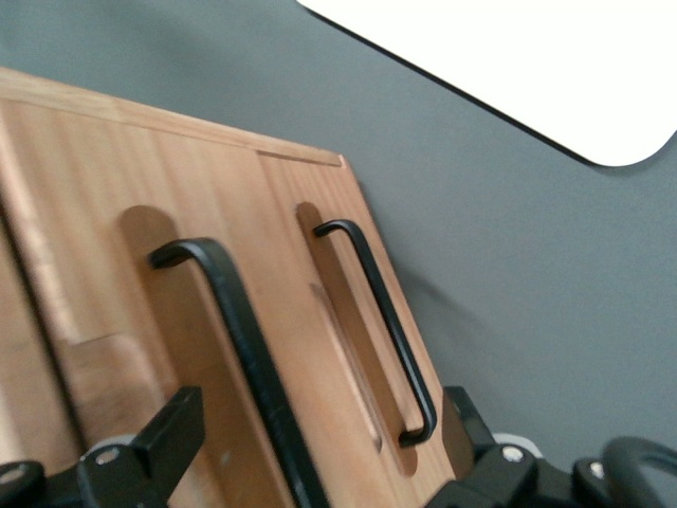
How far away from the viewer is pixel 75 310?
5.45 inches

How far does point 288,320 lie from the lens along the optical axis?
233 mm

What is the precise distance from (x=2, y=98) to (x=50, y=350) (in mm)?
89

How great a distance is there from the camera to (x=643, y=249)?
32.0 centimetres

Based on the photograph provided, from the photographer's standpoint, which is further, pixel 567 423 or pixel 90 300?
pixel 567 423

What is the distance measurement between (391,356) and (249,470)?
0.573 ft

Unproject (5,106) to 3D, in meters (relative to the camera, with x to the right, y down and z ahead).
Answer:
(-0.119, -0.052, 0.142)

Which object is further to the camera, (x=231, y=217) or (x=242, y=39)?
(x=242, y=39)

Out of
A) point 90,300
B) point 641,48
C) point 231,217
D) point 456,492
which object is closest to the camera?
point 456,492

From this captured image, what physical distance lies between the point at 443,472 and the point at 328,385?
0.503ft

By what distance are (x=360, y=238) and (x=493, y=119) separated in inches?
6.86

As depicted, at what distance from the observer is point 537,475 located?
90 mm

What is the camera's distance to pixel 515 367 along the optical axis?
14.75 inches

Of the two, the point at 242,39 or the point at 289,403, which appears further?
the point at 242,39

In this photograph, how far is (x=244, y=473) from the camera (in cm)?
16.5

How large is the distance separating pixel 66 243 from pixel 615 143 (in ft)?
1.196

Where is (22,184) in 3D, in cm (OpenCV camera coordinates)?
(-11.0, -2.4, 13.8)

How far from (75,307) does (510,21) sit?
373mm

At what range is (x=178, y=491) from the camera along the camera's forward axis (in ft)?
0.460

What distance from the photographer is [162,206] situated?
7.38 inches

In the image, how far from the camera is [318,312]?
0.867 ft

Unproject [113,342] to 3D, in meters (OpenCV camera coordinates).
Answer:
(-0.084, 0.032, 0.147)

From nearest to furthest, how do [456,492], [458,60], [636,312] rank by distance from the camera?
1. [456,492]
2. [636,312]
3. [458,60]
